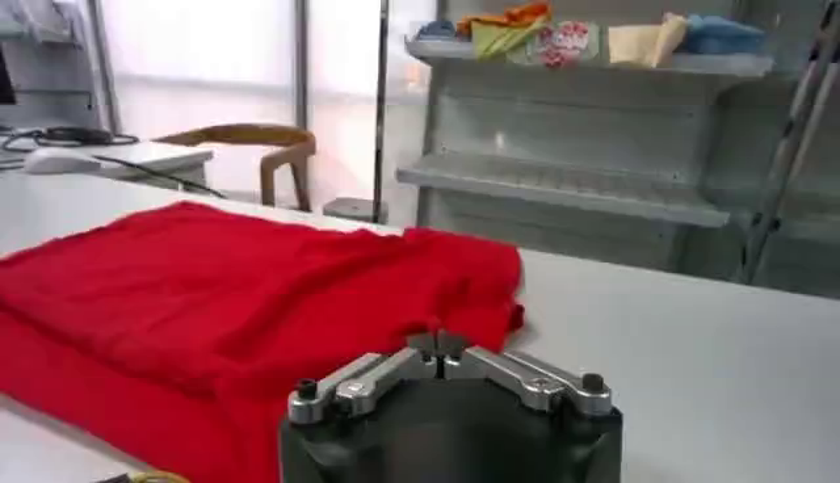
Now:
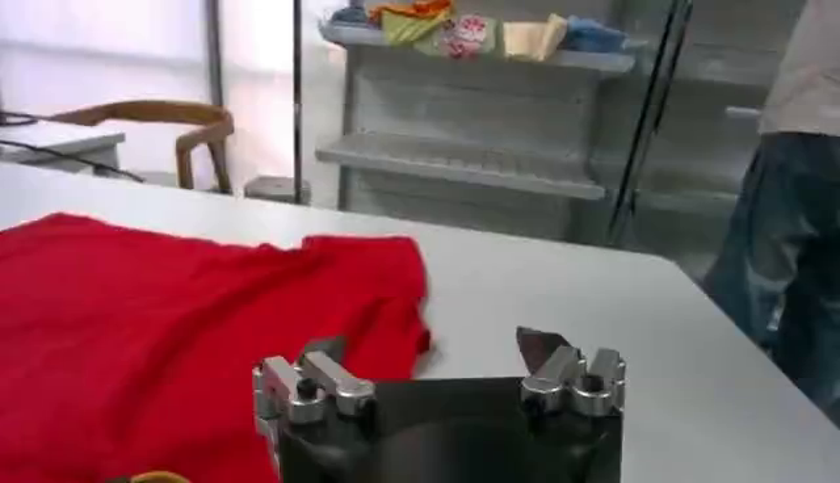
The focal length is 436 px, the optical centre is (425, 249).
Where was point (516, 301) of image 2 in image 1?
[676, 363]
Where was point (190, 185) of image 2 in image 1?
[273, 204]
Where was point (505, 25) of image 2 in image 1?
[611, 29]
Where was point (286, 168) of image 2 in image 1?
[363, 190]
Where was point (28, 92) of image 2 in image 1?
[138, 118]
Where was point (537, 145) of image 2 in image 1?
[639, 165]
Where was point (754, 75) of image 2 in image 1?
out of view
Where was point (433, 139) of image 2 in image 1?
[520, 159]
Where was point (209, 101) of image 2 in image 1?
[294, 124]
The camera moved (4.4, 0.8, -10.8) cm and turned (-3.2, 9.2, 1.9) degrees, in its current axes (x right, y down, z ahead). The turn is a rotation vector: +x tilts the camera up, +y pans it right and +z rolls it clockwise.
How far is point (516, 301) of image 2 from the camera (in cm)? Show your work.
Match in image 1: (676, 363)
Lens distortion: small
With the camera's turn undone = (676, 363) rotated by (3.2, -9.2, -1.9) degrees = (591, 323)
Parallax in x = 591 - 516 = 75 px
Pixels from centre = 591 - 425 = 166 px
Depth = (focal length * move right - pixels from centre * move ahead) / parallax = (436 * 4.4 - 166 * (-10.8)) / 75 = (1918.4 - (-1792.8)) / 75 = 3711.2 / 75 = 49.5 cm
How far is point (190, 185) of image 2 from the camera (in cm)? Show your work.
Match in image 1: (273, 204)
Lens distortion: small
With the camera's turn undone = (273, 204) rotated by (3.2, -9.2, -1.9) degrees = (186, 182)
Parallax in x = 186 - 190 = -4 px, too small to triangulate
Estimated depth: about 150.4 cm
